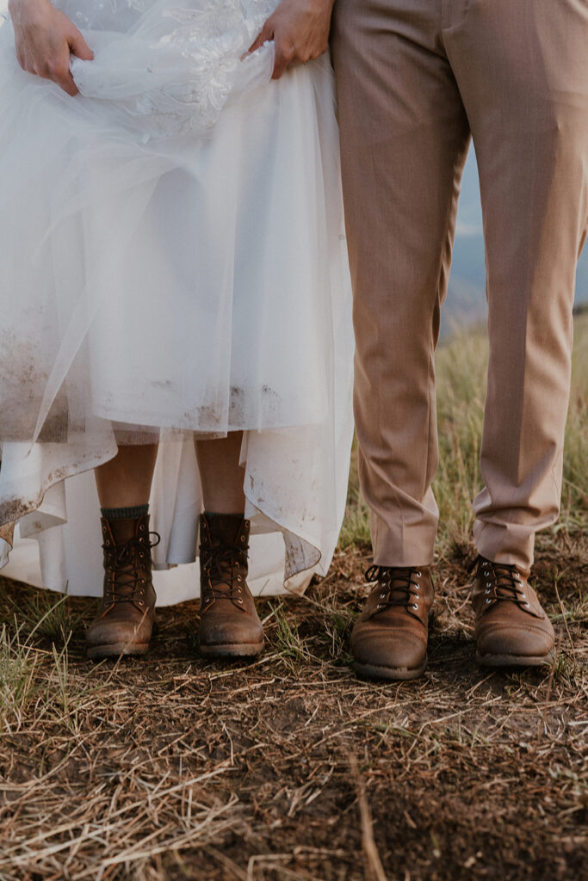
depth of the point at (404, 242): 1.74 meters
the brown leather boot at (226, 589) depth (from camera): 1.82 meters
the boot toe cap at (389, 649) depth: 1.71 meters
depth to the boot sole at (516, 660): 1.68 meters
